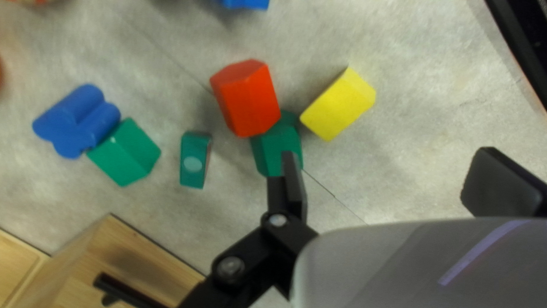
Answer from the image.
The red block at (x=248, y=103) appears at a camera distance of 199 millimeters.
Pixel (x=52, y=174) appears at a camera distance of 306 millimeters.
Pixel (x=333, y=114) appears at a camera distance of 199 millimeters.
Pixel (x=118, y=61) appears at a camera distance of 227 millimeters.
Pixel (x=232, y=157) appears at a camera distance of 272 millimeters.
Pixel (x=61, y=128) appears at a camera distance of 219 millimeters.
